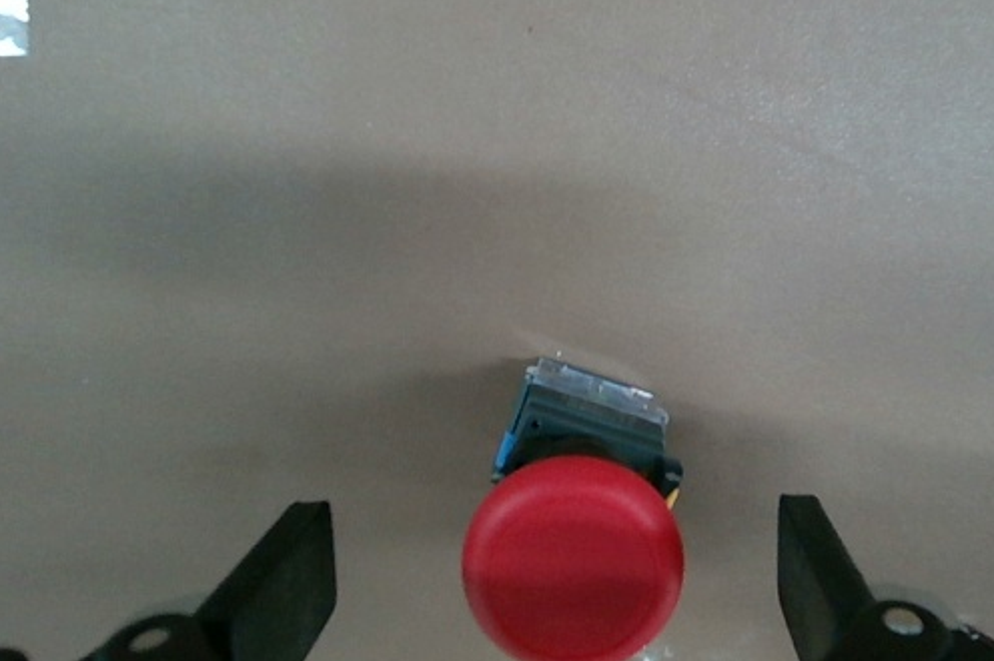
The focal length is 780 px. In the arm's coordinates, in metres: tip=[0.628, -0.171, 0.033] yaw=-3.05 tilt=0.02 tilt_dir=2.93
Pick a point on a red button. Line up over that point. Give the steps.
Red button: pixel (572, 547)
Where the gripper would land: (558, 518)
Offset right in the picture ~ 0.004 m
Offset up in the picture ~ 0.010 m (measured in the arm's xy plane; from this camera angle, the point appears below the landing spot)
Picture right, in the arm's axes = (cos(yaw), sin(yaw)) = (cos(-3.05), sin(-3.05)) = (-0.996, -0.091)
Picture up, in the arm's axes = (-sin(yaw), cos(yaw)) = (0.091, -0.996)
Move = offset right * picture right + offset up * picture up = 0.004 * (-0.996, -0.091) + 0.010 * (0.091, -0.996) = (-0.003, -0.010) m
Goal = tip + move = (0.628, -0.171) + (-0.003, -0.010) = (0.625, -0.181) m
Length of the move = sqrt((-0.003)**2 + (-0.010)**2) = 0.010 m
Lined up before moving (within 0.02 m)? 0.010 < 0.02, so yes
